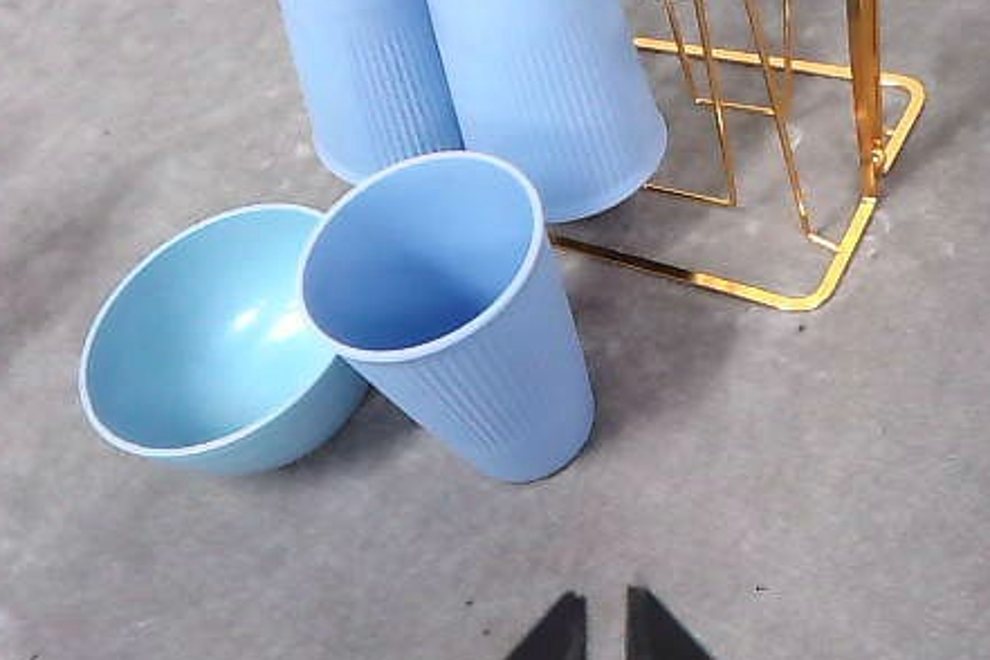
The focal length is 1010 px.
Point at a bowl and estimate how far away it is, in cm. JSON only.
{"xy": [207, 369], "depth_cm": 43.9}
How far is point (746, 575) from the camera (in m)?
0.343
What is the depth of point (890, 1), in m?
0.475
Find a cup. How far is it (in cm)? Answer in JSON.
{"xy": [432, 283], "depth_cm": 36.9}
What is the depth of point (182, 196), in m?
0.540
